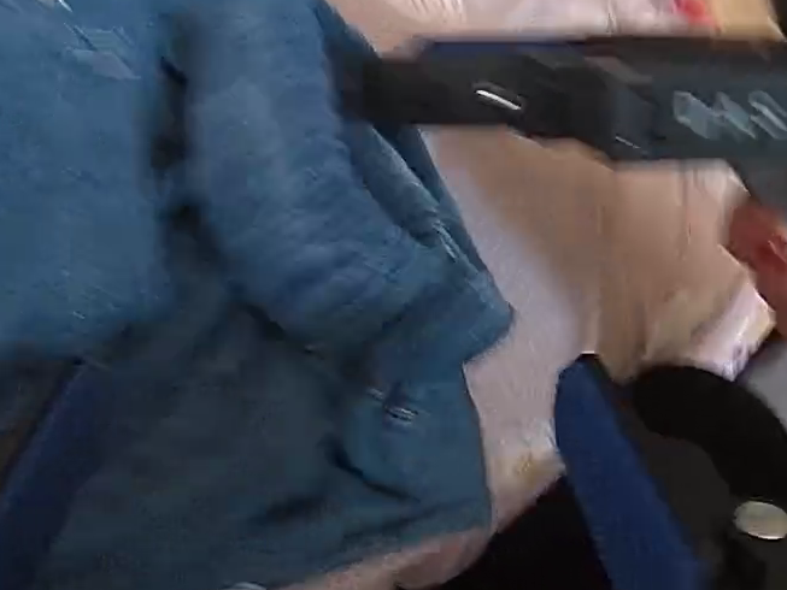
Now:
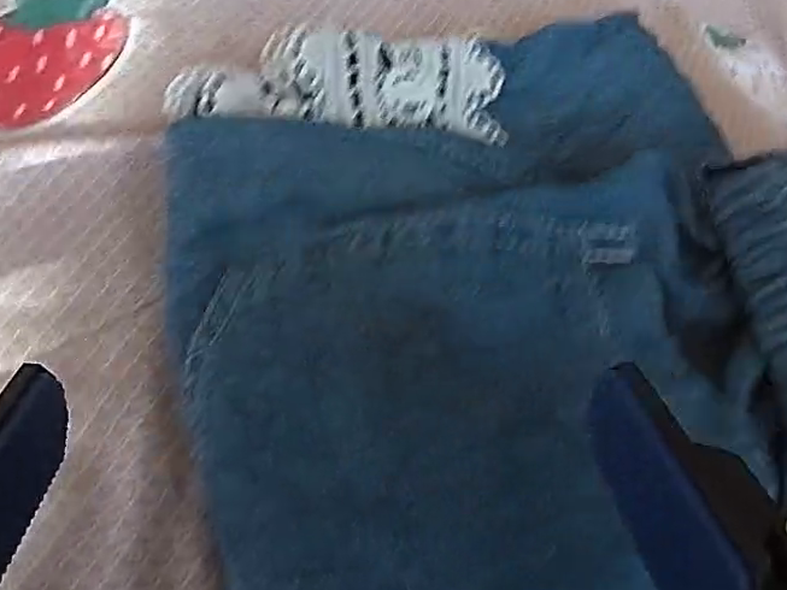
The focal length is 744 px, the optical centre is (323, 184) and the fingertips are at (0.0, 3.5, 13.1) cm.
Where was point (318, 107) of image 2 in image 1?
out of view
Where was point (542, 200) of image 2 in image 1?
[42, 25]
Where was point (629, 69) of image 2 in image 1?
out of view
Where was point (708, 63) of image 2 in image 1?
out of view
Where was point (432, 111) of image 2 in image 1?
out of view
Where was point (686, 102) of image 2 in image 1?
out of view
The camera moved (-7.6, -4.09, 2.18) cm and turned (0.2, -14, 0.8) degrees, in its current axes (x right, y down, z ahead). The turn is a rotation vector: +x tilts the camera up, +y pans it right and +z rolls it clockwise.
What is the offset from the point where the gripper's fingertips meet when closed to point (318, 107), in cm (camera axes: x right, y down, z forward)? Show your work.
Same point in image 1: out of view, so can't triangulate
Depth by eye ≈ 16.9 cm
Right of the camera = (x - centre x) · depth / focal length = (318 - 323) · 16.9 / 744 = -0.1 cm
Down from the camera = (y - centre y) · depth / focal length = (107 - 184) · 16.9 / 744 = -1.7 cm
Offset = (right, down, depth) - fingertips = (-0.1, -1.7, 16.9) - (0.0, 3.5, 13.1) = (-0.1, -5.2, 3.8) cm
Between the fingers? no
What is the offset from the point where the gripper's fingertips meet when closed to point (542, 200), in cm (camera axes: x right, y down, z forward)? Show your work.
Same point in image 1: (42, 25)
Lens distortion: too large to triangulate
Depth by eye ≈ 16.3 cm
Right of the camera ≈ 5.0 cm
Down from the camera ≈ 0.4 cm
Offset = (right, down, depth) - fingertips = (5.0, 0.4, 16.3) - (0.0, 3.5, 13.1) = (5.0, -3.1, 3.2) cm
Between the fingers? no
